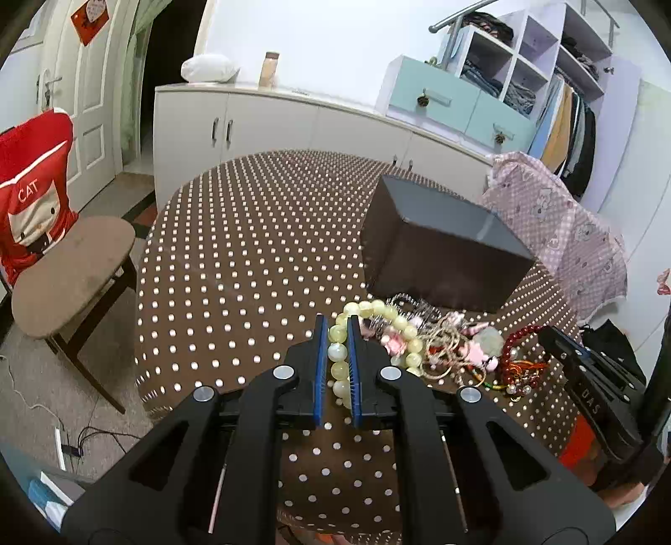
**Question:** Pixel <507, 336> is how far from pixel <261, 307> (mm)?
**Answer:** It's about 214 millimetres.

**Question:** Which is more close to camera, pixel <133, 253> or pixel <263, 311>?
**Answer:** I'd say pixel <263, 311>.

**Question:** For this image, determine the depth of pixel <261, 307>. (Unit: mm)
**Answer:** Its depth is about 161 millimetres.

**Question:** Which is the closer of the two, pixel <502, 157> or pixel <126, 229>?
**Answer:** Pixel <126, 229> is nearer the lens.

